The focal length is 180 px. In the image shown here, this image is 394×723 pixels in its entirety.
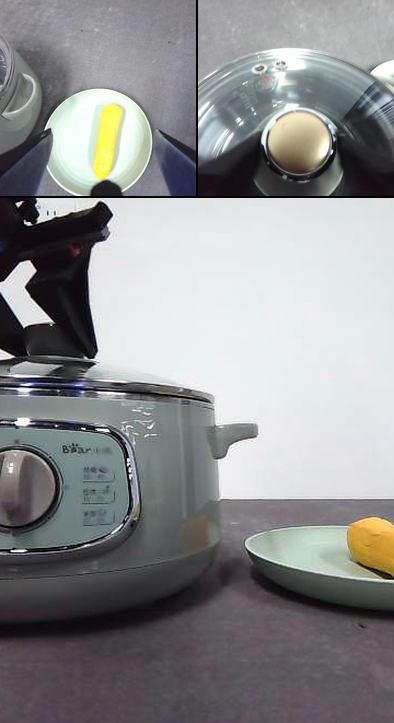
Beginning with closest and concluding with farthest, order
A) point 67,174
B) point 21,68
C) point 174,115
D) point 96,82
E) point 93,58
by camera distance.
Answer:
point 21,68, point 67,174, point 174,115, point 96,82, point 93,58

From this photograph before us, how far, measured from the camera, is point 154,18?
1.595ft

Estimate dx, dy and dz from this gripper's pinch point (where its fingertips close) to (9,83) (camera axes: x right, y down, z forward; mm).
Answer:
(-133, -47, 140)

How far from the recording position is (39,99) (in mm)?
351

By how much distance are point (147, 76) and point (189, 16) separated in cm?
21.8

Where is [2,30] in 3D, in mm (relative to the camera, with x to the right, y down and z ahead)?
(-266, -187, 521)

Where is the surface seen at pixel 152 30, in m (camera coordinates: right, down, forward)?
(0.140, -0.173, 0.468)

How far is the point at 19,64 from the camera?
0.991 feet

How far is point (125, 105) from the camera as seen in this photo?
0.369 metres

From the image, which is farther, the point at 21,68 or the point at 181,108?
the point at 181,108

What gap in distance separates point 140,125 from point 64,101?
0.158 m

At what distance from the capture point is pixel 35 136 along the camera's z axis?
11.3 cm

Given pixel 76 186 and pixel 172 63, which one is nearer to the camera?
pixel 76 186

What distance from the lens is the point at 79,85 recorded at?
419 mm

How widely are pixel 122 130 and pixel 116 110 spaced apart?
4.5 centimetres

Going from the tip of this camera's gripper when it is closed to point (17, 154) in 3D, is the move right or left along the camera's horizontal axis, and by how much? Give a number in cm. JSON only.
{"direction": "left", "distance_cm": 4.3}

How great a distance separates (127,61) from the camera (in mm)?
434

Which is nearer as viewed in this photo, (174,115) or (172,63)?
(174,115)

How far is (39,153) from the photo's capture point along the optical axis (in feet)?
0.349

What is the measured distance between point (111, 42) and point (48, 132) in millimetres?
386

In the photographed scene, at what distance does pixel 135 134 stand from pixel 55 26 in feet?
1.183

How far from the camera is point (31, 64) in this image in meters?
0.458

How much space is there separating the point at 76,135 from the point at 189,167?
29.3cm

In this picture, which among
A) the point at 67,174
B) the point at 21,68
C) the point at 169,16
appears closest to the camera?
the point at 21,68

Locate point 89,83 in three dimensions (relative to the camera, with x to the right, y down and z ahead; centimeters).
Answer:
(-2.0, -3.3, 41.9)

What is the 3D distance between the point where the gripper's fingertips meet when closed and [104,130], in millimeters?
195

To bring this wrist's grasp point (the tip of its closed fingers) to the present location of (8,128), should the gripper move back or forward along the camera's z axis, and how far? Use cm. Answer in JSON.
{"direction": "forward", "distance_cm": 15.7}
